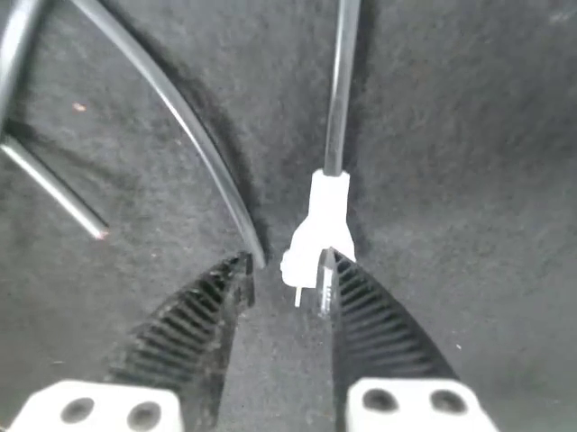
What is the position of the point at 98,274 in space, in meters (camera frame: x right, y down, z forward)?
(-0.065, 0.023, 0.145)

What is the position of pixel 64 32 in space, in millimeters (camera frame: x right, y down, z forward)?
(-54, -44, 101)

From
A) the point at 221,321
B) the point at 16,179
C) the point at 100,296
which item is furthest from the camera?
the point at 100,296

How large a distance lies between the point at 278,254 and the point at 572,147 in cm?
9.1

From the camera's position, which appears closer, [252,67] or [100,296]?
[252,67]

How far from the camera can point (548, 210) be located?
12.6 cm

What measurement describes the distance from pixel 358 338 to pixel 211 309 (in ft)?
0.119

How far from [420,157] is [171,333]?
8.1 centimetres

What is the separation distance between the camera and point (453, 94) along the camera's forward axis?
10.7 centimetres

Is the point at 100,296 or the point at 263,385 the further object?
the point at 263,385

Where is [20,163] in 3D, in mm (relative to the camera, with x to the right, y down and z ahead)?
(-74, -13, 115)

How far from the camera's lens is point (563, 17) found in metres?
0.096

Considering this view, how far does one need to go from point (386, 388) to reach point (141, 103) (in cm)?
9.1

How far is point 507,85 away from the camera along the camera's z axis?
0.346ft

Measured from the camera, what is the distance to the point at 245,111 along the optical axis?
11.1 cm

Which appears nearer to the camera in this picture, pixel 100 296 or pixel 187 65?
pixel 187 65

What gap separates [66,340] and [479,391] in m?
0.174

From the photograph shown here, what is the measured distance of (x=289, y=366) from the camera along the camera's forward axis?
171mm

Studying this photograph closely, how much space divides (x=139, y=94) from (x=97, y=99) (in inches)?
0.45

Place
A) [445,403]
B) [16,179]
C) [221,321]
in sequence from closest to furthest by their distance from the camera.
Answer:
[445,403]
[221,321]
[16,179]

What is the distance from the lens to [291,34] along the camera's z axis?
0.100 meters

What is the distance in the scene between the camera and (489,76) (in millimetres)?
104

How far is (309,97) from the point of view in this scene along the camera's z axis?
0.108 metres
